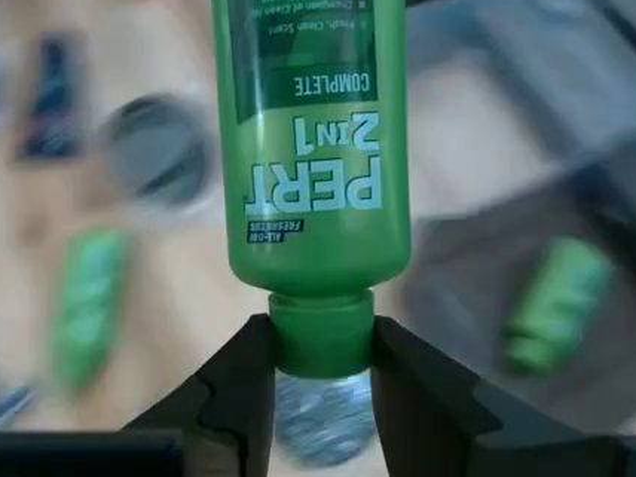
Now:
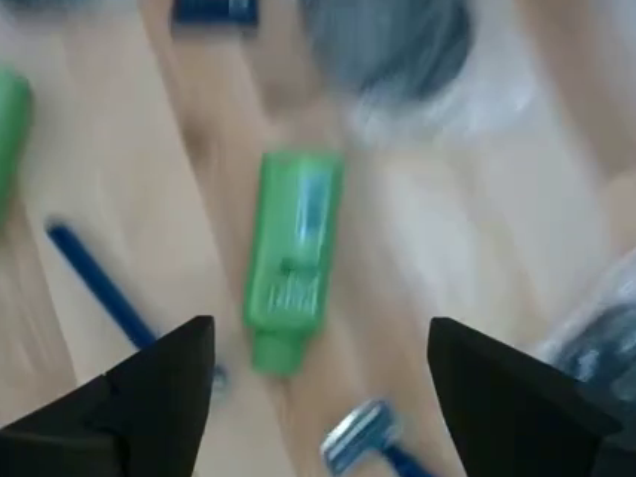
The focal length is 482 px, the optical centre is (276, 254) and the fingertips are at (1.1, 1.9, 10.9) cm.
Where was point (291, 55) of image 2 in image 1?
[99, 178]
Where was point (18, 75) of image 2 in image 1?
out of view
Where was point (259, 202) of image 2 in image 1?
[62, 267]
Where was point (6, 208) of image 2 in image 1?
out of view
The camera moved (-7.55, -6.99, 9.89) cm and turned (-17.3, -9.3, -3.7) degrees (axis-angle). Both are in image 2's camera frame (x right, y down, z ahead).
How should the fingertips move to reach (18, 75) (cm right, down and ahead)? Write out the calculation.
Match in image 1: out of view, so can't triangulate
Estimated depth ≈ 23.5 cm
Right of the camera ≈ -12.7 cm
Down from the camera ≈ -8.9 cm
Offset = (right, down, depth) - fingertips = (-12.7, -8.9, 23.5) - (1.1, 1.9, 10.9) = (-13.8, -10.8, 12.6) cm
Between the fingers? no
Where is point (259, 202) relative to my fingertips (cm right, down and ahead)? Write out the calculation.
Match in image 1: (62, 267)
Lens distortion: small
With the camera's turn undone = (62, 267) rotated by (17.3, 9.3, 3.7) degrees = (148, 110)
Parallax in x = 148 - 259 = -111 px
Pixels from centre = 148 - 276 = -128 px
Depth = (focal length × move right - pixels from centre × move ahead) / parallax = (482 × (-7.55) - (-128) × 9.89) / (-111) = (-3639.1 - (-1265.92)) / (-111) = -2373.18 / (-111) = 21.4 cm
Right of the camera = (x - centre x) × depth / focal length = (259 - 276) × 21.4 / 482 = -0.8 cm
Down from the camera = (y - centre y) × depth / focal length = (202 - 254) × 21.4 / 482 = -2.3 cm
Offset = (right, down, depth) - fingertips = (-0.8, -2.3, 21.4) - (1.1, 1.9, 10.9) = (-1.9, -4.2, 10.5) cm
Between the fingers? no
